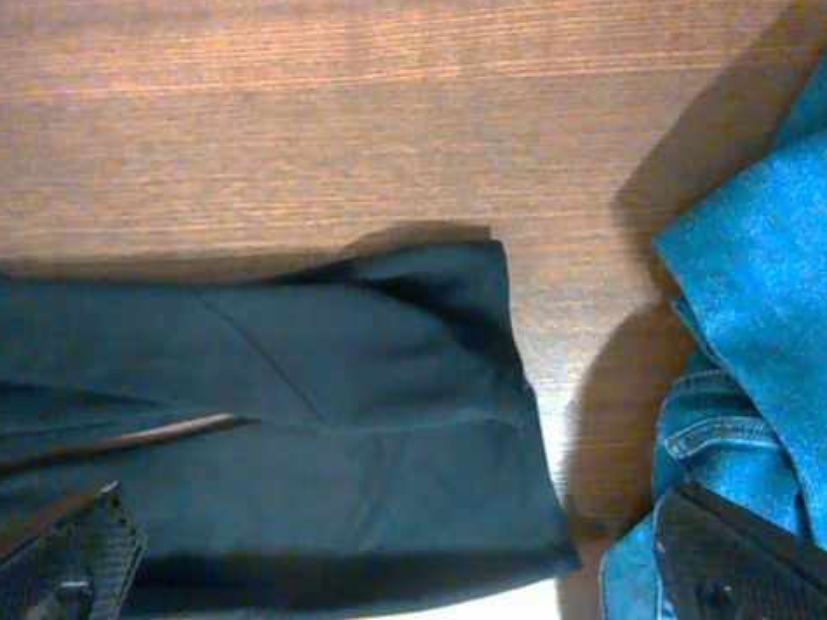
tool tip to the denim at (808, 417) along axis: 0.142 meters
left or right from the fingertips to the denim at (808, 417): right
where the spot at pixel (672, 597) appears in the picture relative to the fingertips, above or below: below
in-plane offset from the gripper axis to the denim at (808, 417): 0.189 meters right, 0.082 meters down
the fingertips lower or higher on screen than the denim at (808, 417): lower
